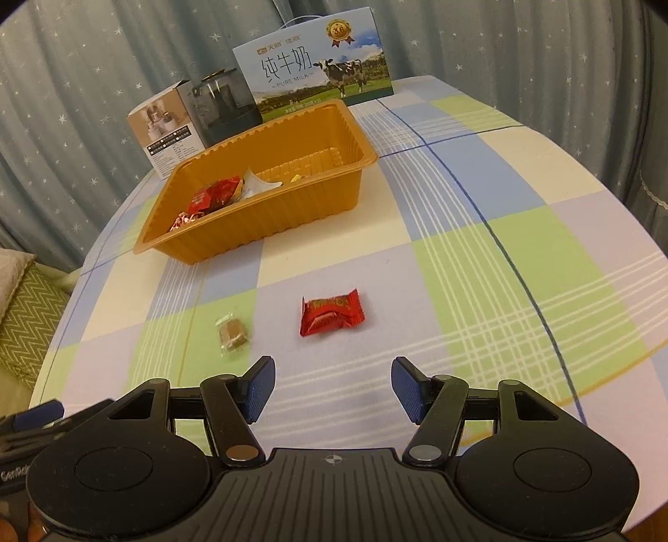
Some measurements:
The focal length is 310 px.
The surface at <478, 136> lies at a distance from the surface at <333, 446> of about 41 centimeters.
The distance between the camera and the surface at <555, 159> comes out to 29 centimeters.
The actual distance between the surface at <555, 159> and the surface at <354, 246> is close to 28 centimeters.
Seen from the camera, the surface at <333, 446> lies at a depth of 18 centimeters.
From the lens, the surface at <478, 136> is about 36 centimeters away.
